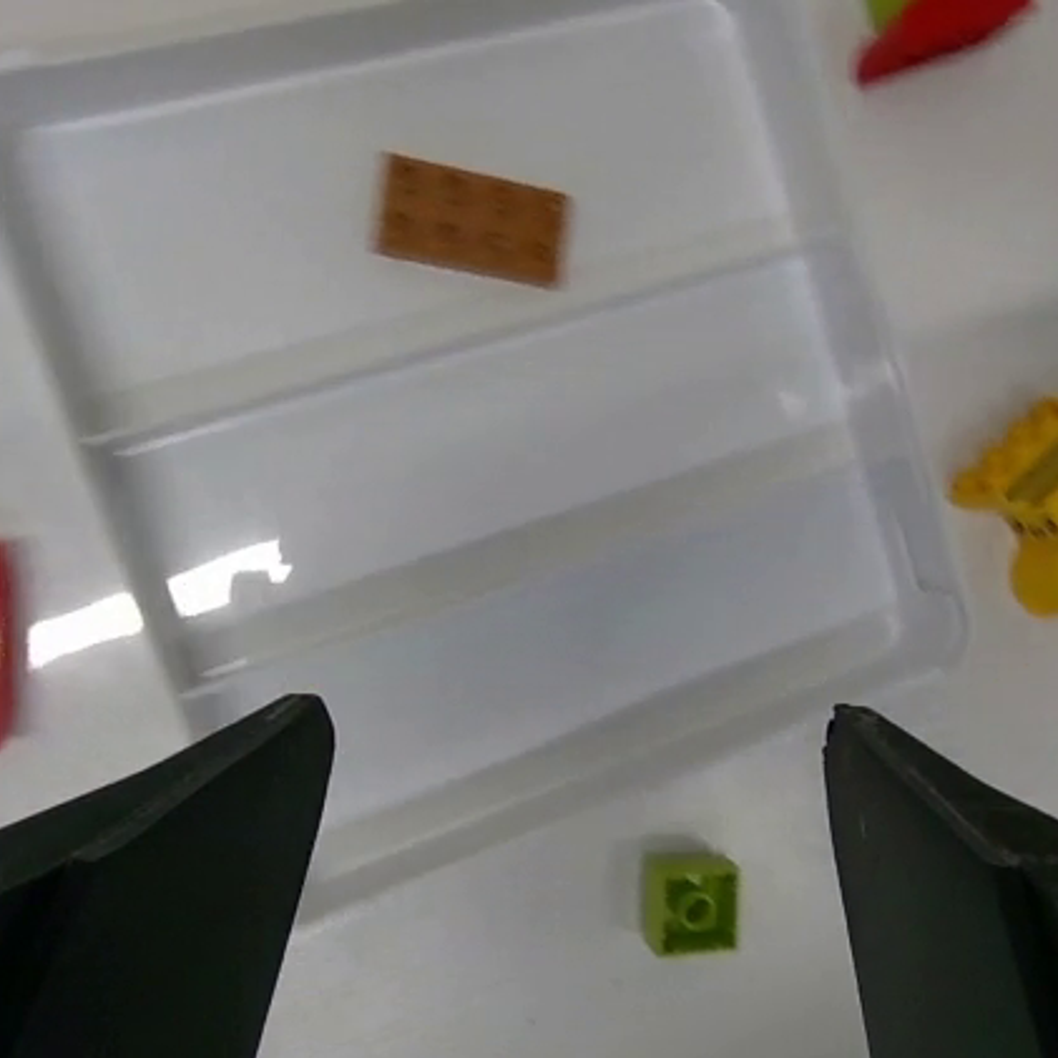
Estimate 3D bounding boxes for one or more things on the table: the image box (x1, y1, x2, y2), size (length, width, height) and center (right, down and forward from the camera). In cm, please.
- green toy block: [641, 854, 739, 957]; [3.3, 3.3, 2.1]; [5.8, 13.9, 35.8] cm

